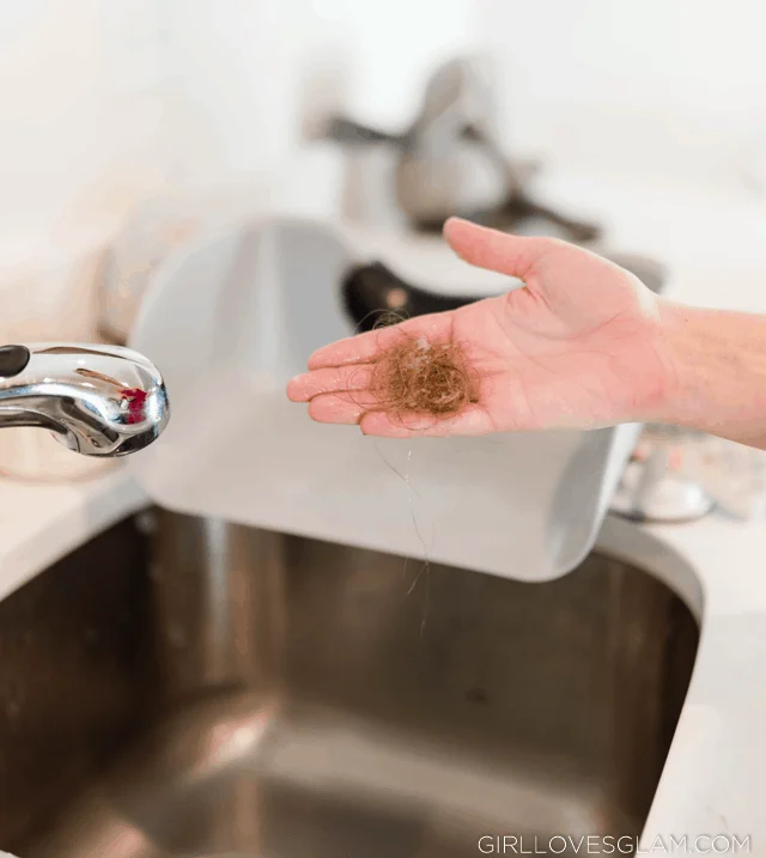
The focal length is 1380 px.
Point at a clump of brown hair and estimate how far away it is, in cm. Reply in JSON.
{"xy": [423, 378], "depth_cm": 64.5}
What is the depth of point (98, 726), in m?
0.701
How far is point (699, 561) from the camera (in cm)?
64.0
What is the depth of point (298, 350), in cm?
79.9
